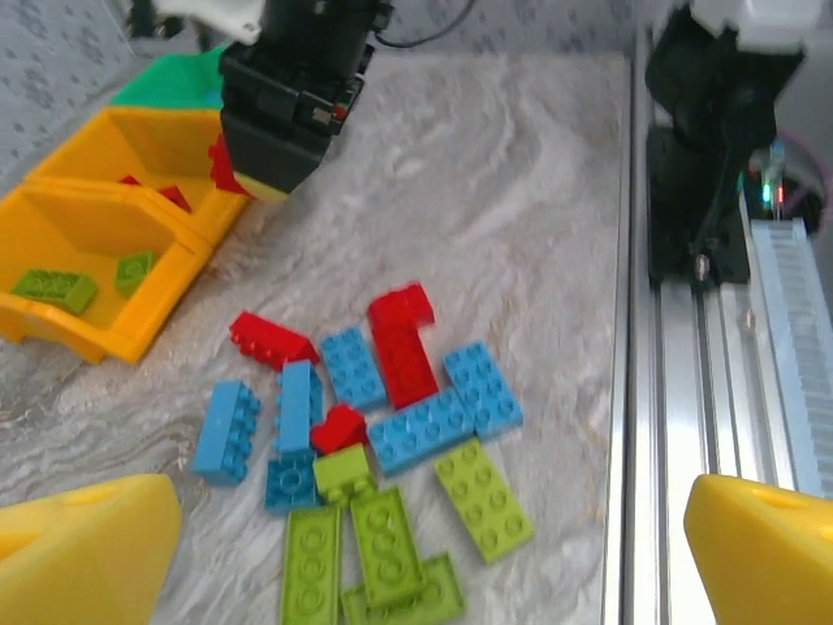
> From the camera's perspective, does the hand sit right or left of the blue brick at [224, 448]?
right
> Suppose the gripper doesn't move. Would the lime green lego at [492, 517] need to move left to come in line with it? Return a boolean.
true
